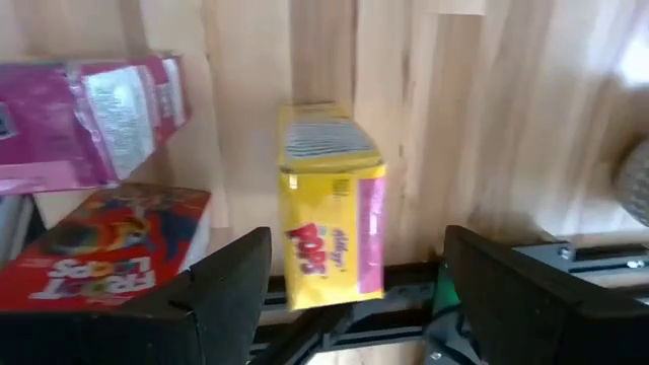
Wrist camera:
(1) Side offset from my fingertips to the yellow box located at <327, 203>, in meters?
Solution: Around 0.012 meters left.
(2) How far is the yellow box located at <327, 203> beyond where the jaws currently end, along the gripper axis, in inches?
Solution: Something like 0.7 inches.
